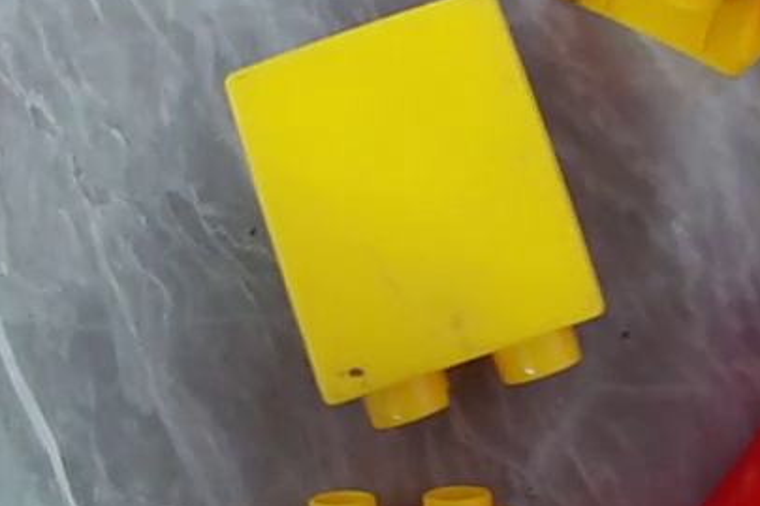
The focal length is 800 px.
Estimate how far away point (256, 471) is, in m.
0.117
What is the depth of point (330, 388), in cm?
8.5
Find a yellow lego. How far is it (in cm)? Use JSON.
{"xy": [407, 177], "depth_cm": 8.4}
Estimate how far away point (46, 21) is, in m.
0.117
